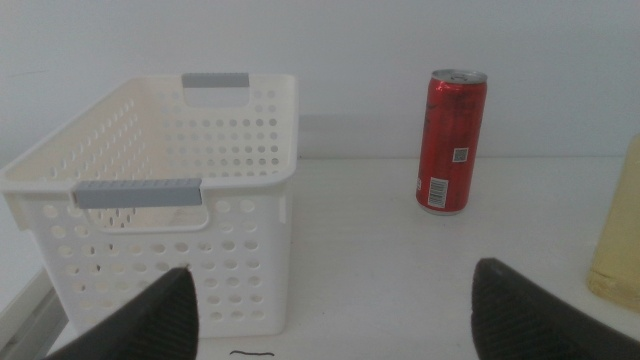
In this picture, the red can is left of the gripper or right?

right

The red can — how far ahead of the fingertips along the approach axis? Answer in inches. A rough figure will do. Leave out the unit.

13

